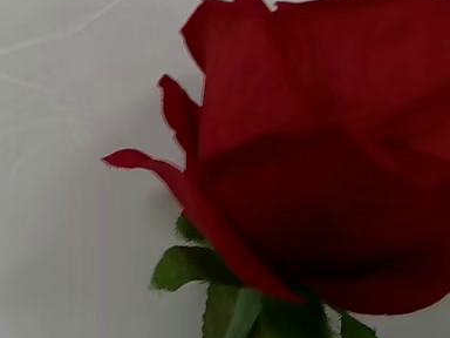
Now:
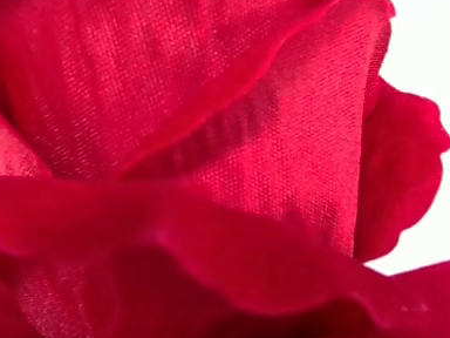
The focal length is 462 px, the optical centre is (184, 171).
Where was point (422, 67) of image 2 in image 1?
out of view
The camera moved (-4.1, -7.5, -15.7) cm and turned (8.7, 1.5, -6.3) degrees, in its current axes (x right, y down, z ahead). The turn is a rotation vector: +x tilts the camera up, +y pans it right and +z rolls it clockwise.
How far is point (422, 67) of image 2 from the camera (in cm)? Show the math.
Match in image 1: out of view, so can't triangulate
Depth by eye ≈ 34.9 cm
